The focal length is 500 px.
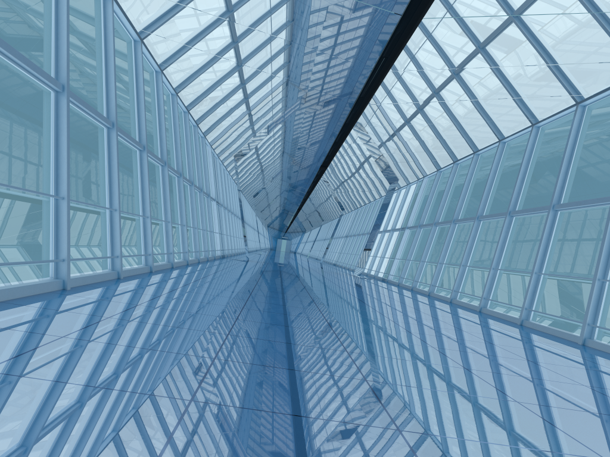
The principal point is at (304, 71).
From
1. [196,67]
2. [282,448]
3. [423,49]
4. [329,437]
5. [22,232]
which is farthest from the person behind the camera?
[22,232]

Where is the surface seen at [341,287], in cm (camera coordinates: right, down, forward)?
(92, 550, 1284)

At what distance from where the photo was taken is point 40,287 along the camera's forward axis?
196 inches

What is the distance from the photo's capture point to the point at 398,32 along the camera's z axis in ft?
22.4

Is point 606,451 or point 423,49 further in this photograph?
point 423,49

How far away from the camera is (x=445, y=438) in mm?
2398

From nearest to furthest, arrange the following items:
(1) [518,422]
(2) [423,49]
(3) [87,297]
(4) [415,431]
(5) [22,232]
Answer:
(4) [415,431] < (1) [518,422] < (3) [87,297] < (2) [423,49] < (5) [22,232]

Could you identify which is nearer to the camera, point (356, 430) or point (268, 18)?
point (356, 430)

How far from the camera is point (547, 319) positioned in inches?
1150

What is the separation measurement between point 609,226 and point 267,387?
7.20 meters

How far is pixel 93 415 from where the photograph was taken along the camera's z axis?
2.07 m

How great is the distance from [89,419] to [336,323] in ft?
14.3

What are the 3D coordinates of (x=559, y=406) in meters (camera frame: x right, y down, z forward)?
(1.70, 2.24, 3.37)

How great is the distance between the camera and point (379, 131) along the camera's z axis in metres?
12.3

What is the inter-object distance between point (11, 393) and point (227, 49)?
748 centimetres

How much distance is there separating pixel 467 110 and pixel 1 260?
28.0m

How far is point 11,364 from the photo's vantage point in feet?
8.47

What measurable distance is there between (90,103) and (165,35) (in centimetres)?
2292

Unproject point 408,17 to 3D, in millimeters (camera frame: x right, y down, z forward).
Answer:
(1314, -683, 6373)

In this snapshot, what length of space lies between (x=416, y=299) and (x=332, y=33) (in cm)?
817

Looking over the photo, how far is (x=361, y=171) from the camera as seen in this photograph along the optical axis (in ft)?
62.9

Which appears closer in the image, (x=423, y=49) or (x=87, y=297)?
(x=87, y=297)

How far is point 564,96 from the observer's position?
10.1 m
